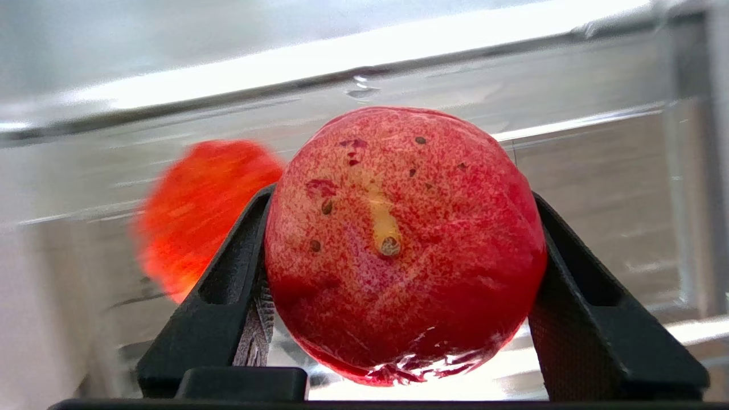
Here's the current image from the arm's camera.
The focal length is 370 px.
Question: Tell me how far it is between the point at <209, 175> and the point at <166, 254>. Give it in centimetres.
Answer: 4.1cm.

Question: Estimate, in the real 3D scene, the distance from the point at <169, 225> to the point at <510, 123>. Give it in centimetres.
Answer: 24.9cm.

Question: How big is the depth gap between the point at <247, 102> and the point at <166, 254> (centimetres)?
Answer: 11.9cm.

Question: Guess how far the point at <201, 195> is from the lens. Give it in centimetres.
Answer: 17.0cm.

